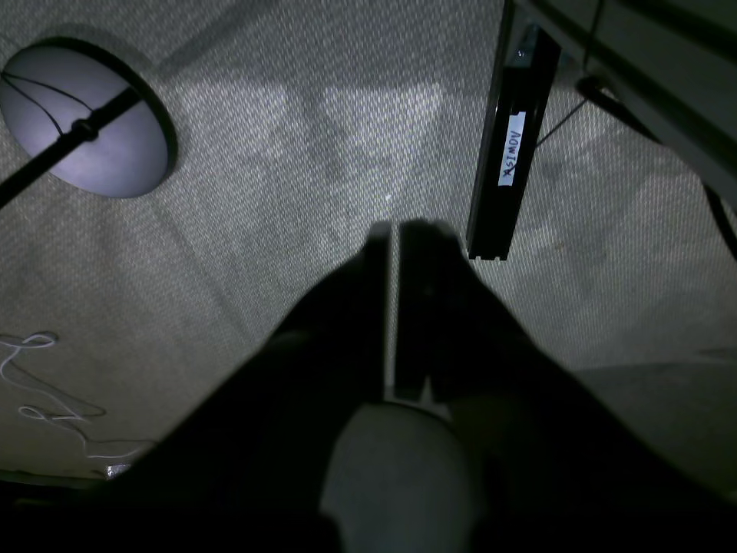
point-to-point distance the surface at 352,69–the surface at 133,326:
27 inches.
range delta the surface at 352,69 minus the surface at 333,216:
-6 inches.
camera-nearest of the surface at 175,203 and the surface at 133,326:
The surface at 175,203.
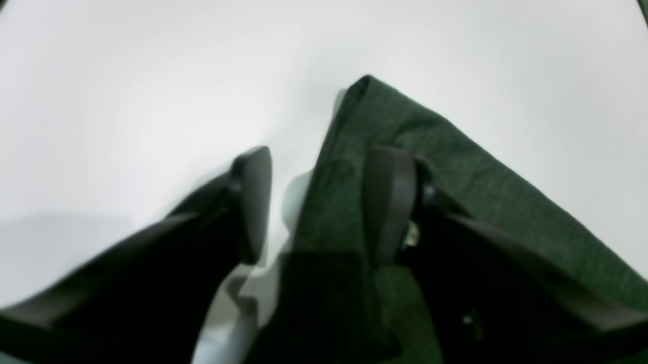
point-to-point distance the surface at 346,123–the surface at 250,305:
4 inches.
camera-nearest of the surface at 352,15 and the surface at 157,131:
The surface at 157,131.
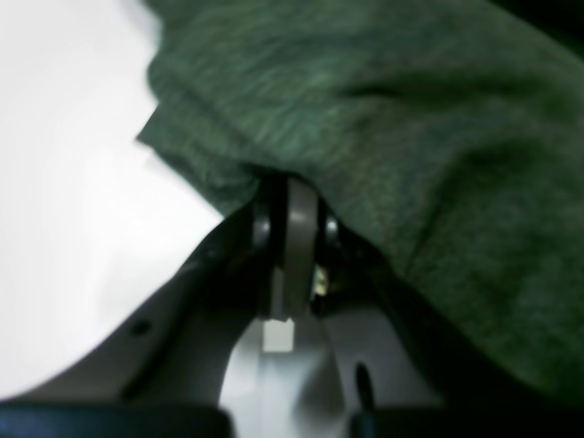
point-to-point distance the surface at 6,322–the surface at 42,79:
3 inches.
